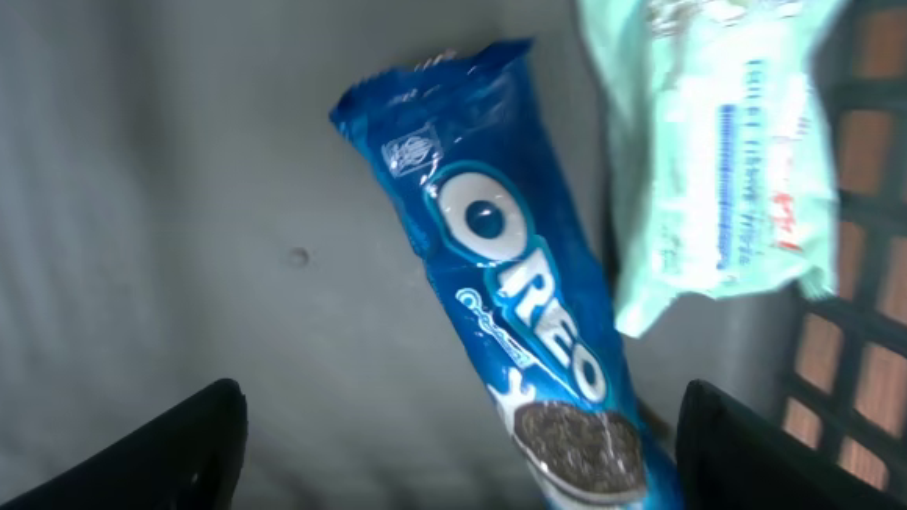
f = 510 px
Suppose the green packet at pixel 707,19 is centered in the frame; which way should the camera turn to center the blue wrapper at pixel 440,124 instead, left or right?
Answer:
Left.
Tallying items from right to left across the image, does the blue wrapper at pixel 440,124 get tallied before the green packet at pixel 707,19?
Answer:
No.
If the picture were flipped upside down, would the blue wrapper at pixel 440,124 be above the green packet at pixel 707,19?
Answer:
Yes.
